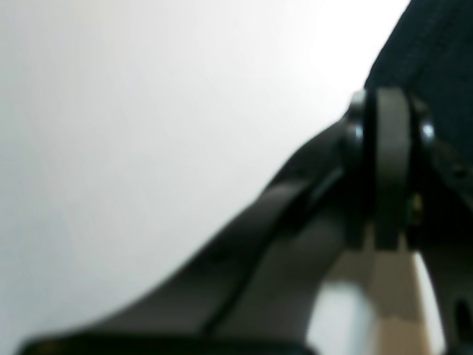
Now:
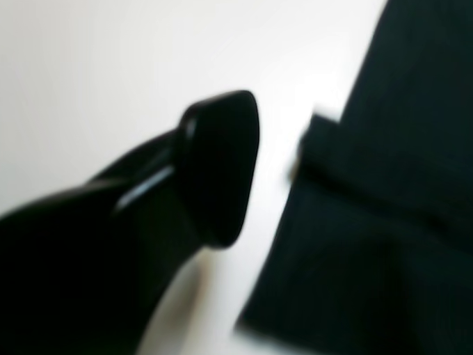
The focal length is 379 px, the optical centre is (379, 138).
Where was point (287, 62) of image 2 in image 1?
out of view
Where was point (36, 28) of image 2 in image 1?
out of view
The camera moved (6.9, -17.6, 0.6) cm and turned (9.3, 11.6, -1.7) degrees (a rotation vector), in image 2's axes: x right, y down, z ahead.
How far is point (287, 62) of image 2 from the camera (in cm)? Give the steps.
Match in image 1: out of view, so can't triangulate
Depth ≈ 21.4 cm
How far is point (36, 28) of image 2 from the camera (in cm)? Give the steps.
Match in image 1: out of view, so can't triangulate
Depth ≈ 17.9 cm
